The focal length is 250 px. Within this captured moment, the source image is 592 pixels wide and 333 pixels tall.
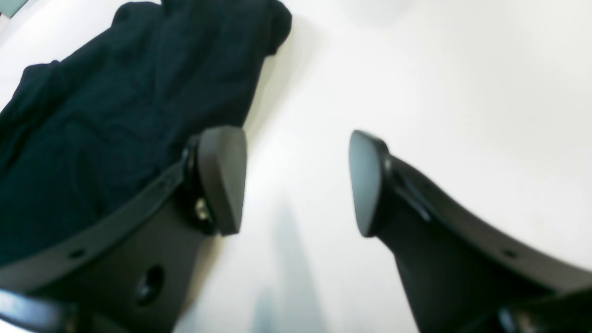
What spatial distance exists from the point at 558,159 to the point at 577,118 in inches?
1.36

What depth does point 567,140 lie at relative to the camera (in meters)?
0.17

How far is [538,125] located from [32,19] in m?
0.75

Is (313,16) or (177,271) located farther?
(313,16)

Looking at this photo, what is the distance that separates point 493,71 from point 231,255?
25.0 cm

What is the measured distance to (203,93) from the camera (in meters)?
0.25

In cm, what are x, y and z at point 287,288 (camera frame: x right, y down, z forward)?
(-0.7, 8.7, 18.2)

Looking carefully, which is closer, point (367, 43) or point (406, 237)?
point (406, 237)

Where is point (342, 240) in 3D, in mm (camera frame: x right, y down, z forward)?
(33, 53, 184)

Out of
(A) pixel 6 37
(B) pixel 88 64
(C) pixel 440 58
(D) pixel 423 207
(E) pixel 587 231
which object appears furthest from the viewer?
(A) pixel 6 37

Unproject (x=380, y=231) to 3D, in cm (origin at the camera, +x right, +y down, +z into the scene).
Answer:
(3.0, 2.3, 9.1)

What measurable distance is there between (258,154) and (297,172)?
0.135 feet

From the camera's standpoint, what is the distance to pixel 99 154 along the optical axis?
11.03 inches

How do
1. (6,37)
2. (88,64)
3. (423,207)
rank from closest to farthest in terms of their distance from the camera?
(423,207)
(88,64)
(6,37)

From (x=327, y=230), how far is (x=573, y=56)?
8.80 inches

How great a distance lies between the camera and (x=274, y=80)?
0.25 m

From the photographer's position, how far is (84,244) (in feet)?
0.18

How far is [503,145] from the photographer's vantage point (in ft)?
0.58

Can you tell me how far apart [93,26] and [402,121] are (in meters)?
0.47

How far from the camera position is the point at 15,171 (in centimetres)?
30.6

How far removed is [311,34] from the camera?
256 millimetres

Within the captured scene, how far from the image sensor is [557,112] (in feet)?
0.57
